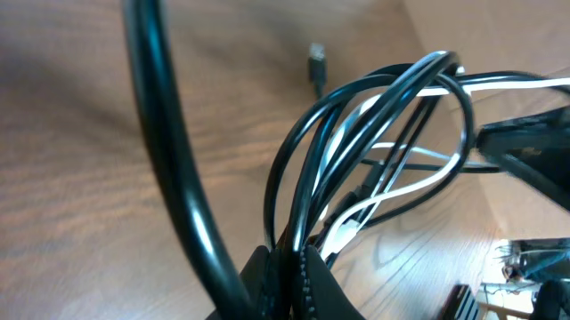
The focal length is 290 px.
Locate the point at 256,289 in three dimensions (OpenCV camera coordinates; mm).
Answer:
(-7, 30, 67)

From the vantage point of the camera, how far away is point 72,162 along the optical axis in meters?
0.243

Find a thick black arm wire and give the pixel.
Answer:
(169, 152)

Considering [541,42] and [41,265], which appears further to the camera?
[541,42]

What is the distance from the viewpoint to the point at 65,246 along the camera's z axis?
22.6cm

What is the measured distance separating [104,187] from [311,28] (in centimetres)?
41.9

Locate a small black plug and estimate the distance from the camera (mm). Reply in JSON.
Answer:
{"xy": [318, 60], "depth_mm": 496}

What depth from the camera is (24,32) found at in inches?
9.69

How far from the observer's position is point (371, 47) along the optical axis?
2.095ft

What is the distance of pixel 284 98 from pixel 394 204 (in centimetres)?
28.5

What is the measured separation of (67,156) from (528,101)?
36.50 inches

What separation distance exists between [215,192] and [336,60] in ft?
1.157

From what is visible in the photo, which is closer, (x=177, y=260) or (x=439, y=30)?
(x=177, y=260)

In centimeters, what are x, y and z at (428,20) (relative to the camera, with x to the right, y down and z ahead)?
(39.7, -39.4, 80.3)

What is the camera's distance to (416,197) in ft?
1.913

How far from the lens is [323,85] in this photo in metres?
0.489

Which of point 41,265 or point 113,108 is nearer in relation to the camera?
point 41,265

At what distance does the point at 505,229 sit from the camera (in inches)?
33.02

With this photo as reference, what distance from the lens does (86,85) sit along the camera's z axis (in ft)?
0.871
